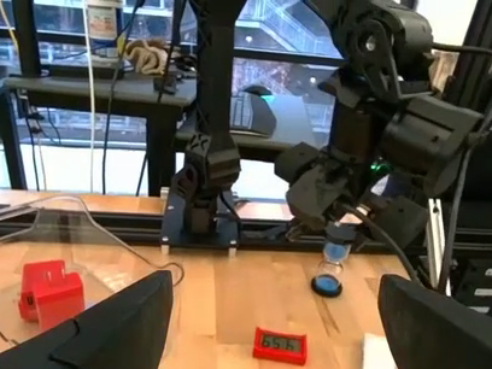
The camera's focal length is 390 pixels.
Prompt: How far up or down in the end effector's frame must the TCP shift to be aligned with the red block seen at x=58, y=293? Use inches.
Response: down: 5.9 inches

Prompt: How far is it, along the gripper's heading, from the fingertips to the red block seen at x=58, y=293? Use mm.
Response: 250 millimeters

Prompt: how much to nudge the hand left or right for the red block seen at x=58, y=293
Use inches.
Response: left: 7.6 inches

